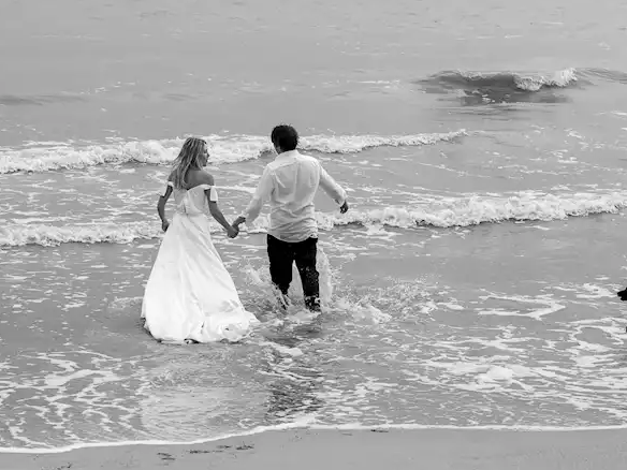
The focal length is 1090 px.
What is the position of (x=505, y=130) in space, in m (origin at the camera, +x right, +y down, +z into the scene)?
(3.92, -2.15, 22.76)

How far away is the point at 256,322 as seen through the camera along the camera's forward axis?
30.1 feet

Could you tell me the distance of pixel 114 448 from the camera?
6.22 meters

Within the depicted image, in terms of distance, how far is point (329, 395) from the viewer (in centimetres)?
745

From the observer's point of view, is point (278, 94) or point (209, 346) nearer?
point (209, 346)

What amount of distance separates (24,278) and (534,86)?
2221cm

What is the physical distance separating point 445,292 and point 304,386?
10.9ft

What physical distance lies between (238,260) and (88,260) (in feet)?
5.47

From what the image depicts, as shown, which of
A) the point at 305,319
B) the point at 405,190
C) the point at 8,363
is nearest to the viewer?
the point at 8,363

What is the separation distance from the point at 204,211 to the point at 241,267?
2241mm

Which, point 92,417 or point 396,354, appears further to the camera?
point 396,354

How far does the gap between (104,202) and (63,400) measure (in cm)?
819

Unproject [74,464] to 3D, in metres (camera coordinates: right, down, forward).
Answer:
(-1.32, 1.27, 5.92)

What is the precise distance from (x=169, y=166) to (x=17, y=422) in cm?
1199

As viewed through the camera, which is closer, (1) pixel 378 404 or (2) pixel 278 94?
(1) pixel 378 404

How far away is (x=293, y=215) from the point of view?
9519 mm

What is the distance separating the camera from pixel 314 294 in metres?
9.77

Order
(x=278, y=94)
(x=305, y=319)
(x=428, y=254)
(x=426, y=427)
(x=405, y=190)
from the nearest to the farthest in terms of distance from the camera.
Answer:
(x=426, y=427) < (x=305, y=319) < (x=428, y=254) < (x=405, y=190) < (x=278, y=94)

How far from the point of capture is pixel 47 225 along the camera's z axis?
13340mm

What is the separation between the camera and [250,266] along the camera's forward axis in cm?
1150

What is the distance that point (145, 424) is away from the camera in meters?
6.76

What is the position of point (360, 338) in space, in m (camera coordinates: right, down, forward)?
(0.38, 0.85, 8.97)

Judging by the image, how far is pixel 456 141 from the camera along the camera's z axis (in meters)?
21.1
